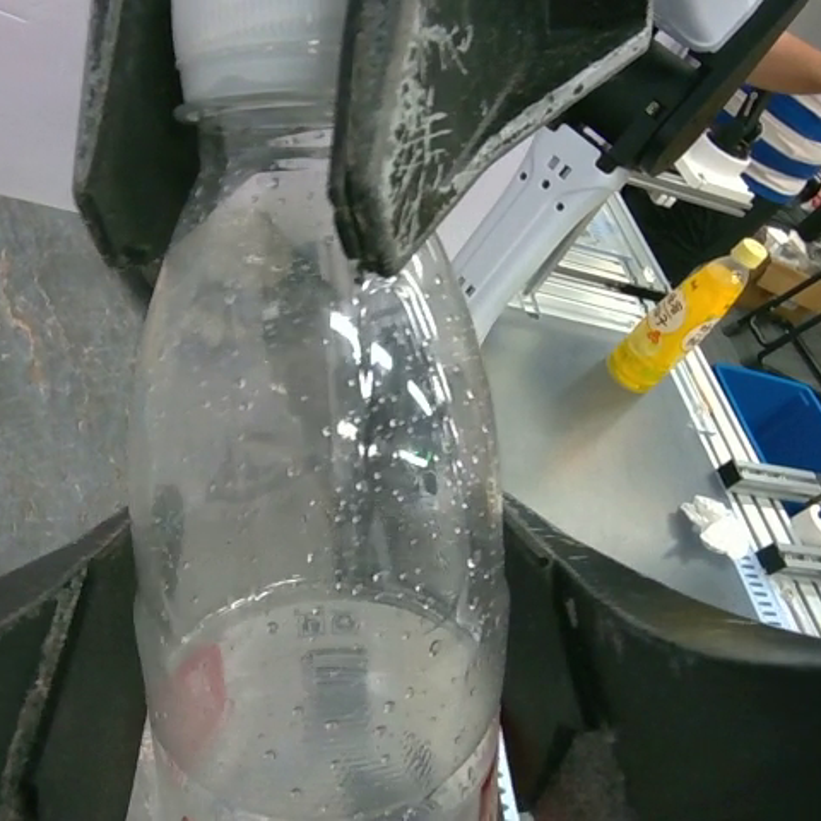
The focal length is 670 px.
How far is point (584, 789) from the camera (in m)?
0.080
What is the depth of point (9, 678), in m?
0.069
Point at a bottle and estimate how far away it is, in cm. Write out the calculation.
Location: (686, 315)
Edges: (618, 382), (757, 243)
Apparent span = √((757 − 618)² + (382 − 243)²) = 197 px
Physical span ≈ 22.0 cm
Depth = focal length × physical span ÷ apparent span = 670 × 22.0 ÷ 197 = 74.8 cm
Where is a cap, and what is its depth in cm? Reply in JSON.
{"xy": [238, 47], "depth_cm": 8.3}
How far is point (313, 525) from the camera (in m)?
0.085
